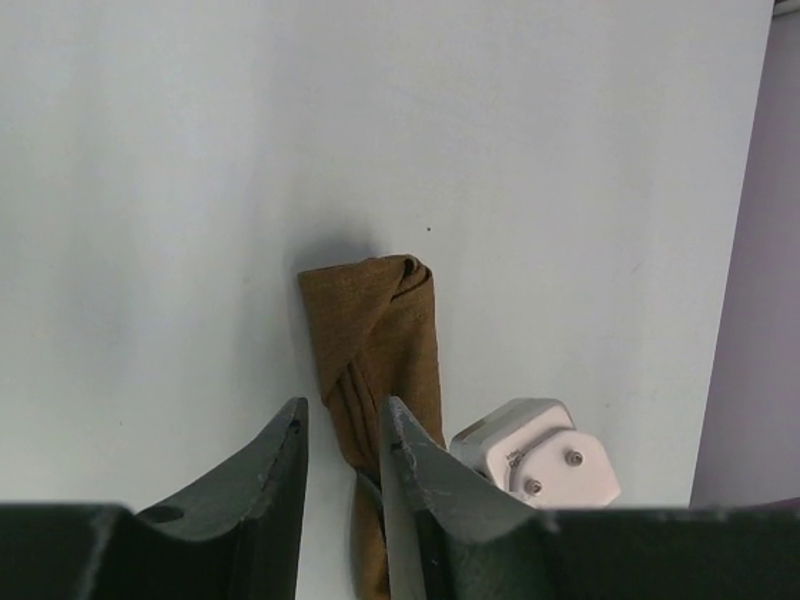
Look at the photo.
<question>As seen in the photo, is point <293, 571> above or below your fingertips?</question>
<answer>below</answer>
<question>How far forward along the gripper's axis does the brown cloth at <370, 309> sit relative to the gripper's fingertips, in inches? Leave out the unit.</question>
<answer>4.8</answer>
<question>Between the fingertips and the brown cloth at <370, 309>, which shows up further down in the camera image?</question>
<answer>the fingertips</answer>
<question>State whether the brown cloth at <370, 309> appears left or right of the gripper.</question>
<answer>right</answer>
